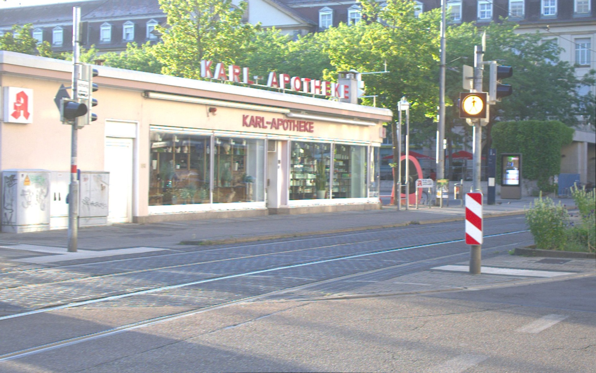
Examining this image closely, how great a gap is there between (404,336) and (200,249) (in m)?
10.1

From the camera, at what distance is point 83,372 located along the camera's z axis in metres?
7.33

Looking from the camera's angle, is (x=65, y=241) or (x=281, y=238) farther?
(x=281, y=238)

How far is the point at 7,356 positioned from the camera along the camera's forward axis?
7996mm

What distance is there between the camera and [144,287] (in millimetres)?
12922

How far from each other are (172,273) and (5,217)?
10598 millimetres

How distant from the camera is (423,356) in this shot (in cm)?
851

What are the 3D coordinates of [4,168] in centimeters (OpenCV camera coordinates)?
(-653, -30, 2382)

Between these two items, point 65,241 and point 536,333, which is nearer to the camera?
point 536,333

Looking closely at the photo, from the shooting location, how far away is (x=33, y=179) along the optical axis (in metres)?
23.9

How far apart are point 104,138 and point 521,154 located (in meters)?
41.4

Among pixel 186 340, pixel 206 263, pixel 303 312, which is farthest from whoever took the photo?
pixel 206 263

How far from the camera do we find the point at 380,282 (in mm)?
13450

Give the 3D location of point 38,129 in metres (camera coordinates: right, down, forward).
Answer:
(-6.01, -1.22, 24.77)

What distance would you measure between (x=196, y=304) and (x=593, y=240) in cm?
991

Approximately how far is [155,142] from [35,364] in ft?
70.4

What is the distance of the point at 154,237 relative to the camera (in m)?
22.0

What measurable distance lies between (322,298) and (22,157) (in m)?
14.3

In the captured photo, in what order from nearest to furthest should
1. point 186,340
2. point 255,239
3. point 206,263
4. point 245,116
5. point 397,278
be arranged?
point 186,340 → point 397,278 → point 206,263 → point 255,239 → point 245,116

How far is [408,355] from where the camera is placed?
849 cm

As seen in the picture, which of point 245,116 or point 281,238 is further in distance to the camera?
point 245,116

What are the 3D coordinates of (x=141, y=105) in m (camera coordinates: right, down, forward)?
(-4.11, -2.05, 28.31)

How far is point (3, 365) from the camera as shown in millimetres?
7630
